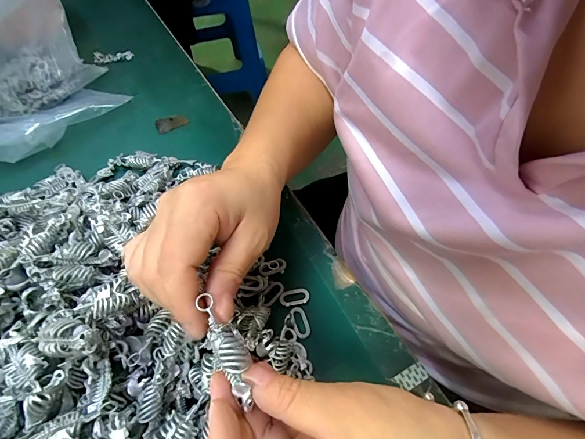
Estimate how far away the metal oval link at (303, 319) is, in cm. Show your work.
Edges: (294, 307), (305, 338)
Real size ≈ 2.6 cm
Apparent size = sqrt((305 - 294)^2 + (338 - 307)^2) = 33 px
Focal length ≈ 330 px
Distance from the camera = focal length * real size / apparent size = 330 * 2.6 / 33 = 26.0 cm
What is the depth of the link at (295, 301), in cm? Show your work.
Edges: (279, 301), (310, 294)
Real size ≈ 2.6 cm
Apparent size = sqrt((310 - 279)^2 + (301 - 294)^2) = 32 px
Distance from the camera = focal length * real size / apparent size = 330 * 2.6 / 32 = 26.8 cm
